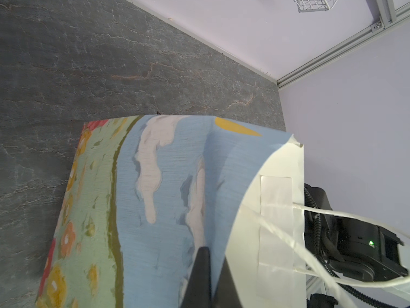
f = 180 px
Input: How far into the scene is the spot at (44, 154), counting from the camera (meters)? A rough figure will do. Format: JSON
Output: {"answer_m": 0.27}
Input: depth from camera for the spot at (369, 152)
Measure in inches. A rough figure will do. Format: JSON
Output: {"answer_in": 25}
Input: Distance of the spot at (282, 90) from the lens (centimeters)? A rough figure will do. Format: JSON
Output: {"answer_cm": 84}
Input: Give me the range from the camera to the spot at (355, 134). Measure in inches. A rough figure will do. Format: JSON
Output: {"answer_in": 26}
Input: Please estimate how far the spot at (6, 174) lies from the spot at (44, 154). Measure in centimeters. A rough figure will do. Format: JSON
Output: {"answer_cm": 4}
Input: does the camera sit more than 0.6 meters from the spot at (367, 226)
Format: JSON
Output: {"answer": false}
